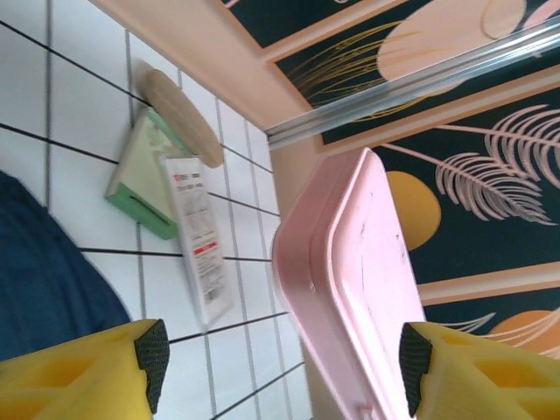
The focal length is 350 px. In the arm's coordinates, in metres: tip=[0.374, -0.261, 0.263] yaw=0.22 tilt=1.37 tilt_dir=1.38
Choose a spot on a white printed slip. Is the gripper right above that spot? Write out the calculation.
White printed slip: at (200, 236)
Spot straight below the gripper: left of the picture
Error right in the picture ≈ 0.209 m
Error up in the picture ≈ 0.222 m
Picture right, in the arm's axes = (cos(yaw), sin(yaw)) = (cos(0.22), sin(0.22)) = (0.976, 0.218)
Picture up, in the arm's axes = (-sin(yaw), cos(yaw)) = (-0.218, 0.976)
Move = error right × picture right + error up × picture up = 0.209 × (0.976, 0.218) + 0.222 × (-0.218, 0.976) = (0.156, 0.262) m
Target = tip + move = (0.374, -0.261) + (0.156, 0.262) = (0.530, 0.001) m
Distance to move = √(0.156² + 0.262²) = 0.305 m
Lined up (within 0.02 m)? 0.305 ≥ 0.02, so no
